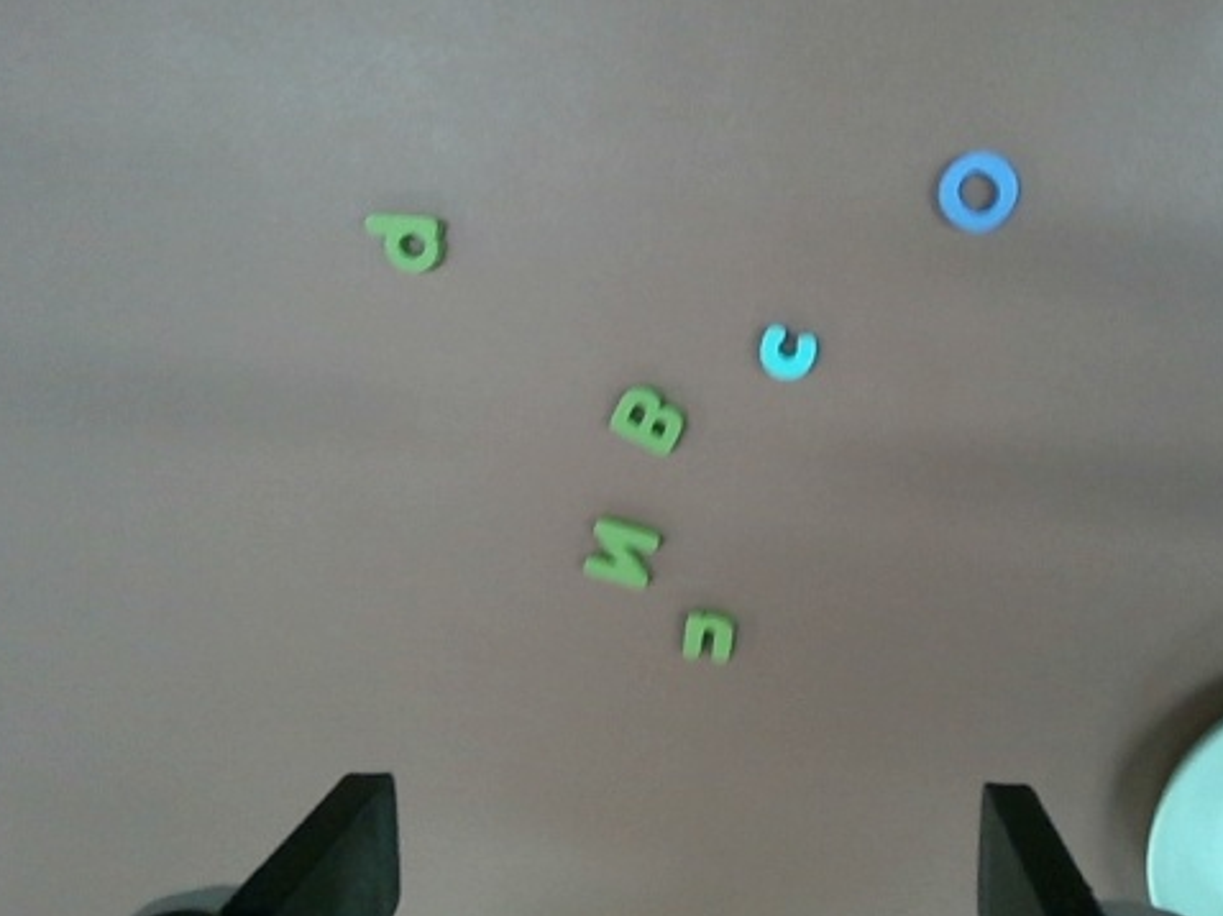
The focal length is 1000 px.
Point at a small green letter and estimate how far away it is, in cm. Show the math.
Pixel: (651, 420)
Edge pixels: (619, 404), (679, 434)
Apparent size = √((679 - 619)² + (434 - 404)²) = 67 px
Real size ≈ 3.1 cm
Depth = focal length × real size / apparent size = 1000 × 3.1 / 67 = 46.3 cm
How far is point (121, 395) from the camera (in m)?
0.47
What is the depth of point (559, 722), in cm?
51.8
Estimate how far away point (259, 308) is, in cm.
45.9
